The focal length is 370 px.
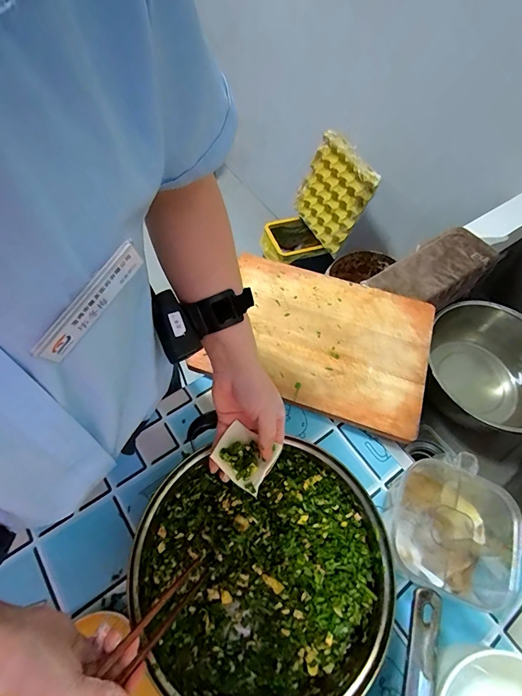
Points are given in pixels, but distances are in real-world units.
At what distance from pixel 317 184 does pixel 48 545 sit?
45.14 inches

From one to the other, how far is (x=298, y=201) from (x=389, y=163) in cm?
34.0

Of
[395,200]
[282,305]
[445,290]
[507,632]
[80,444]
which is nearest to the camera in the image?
[80,444]

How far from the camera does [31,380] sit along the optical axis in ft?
0.65

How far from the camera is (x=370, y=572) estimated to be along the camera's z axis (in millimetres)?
407

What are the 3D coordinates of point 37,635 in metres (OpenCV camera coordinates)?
(-0.177, 0.227, 0.291)

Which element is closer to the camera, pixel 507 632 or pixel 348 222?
pixel 507 632

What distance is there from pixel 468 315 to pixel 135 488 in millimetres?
765

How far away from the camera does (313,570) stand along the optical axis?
39.8 centimetres

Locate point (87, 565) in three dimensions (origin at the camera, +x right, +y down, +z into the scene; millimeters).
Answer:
(-206, 258, 437)

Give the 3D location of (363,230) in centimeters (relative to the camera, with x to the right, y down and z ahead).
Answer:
(34.4, -39.5, 123.5)

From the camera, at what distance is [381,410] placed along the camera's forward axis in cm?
53.0

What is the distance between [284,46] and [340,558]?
4.464ft

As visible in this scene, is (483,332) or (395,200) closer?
(483,332)

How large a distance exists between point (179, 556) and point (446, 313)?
0.74 meters

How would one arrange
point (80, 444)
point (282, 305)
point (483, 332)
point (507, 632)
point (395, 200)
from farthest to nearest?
point (395, 200) → point (483, 332) → point (282, 305) → point (507, 632) → point (80, 444)

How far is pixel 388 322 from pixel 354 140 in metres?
0.74

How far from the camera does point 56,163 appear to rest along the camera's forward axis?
166mm

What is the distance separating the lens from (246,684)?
1.250 feet

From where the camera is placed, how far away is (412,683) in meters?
0.35

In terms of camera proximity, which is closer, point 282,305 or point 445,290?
point 282,305

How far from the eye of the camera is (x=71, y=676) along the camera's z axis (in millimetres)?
280

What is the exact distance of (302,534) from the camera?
1.353ft
